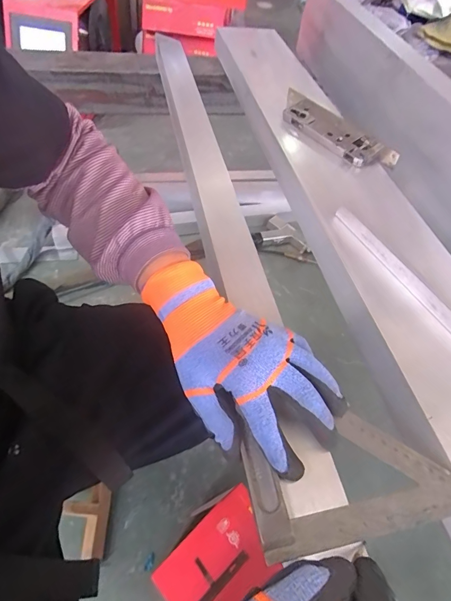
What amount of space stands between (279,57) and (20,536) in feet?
3.269

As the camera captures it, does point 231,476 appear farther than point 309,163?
Yes

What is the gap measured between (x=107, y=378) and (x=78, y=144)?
24.9 centimetres

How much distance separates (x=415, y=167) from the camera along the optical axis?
23.06 inches

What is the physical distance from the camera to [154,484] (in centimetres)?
75.3

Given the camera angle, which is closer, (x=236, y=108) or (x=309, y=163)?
(x=309, y=163)

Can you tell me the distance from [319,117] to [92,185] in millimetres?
440

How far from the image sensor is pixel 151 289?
32.3 cm

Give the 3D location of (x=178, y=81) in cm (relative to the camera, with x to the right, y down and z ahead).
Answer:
(-9.0, -41.6, 70.2)

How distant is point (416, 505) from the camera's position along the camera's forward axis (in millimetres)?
283

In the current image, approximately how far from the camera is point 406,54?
0.613m

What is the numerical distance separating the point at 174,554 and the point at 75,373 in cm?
39.1

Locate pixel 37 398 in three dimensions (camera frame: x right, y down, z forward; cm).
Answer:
(-18.5, 9.7, 36.4)

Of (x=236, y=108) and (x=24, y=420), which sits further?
(x=236, y=108)

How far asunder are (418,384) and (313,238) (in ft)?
0.786

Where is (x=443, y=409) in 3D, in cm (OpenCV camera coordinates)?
(19.6, 9.8, 33.2)

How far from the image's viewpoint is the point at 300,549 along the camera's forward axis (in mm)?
257

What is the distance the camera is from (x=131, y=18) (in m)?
1.789

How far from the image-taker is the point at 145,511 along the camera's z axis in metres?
0.719

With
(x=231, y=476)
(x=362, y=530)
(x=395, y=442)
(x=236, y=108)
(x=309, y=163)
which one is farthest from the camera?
(x=236, y=108)

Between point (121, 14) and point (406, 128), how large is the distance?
1776 millimetres

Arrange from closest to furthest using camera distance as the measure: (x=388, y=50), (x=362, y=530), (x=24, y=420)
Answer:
(x=362, y=530) → (x=24, y=420) → (x=388, y=50)

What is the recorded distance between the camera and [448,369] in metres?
0.360
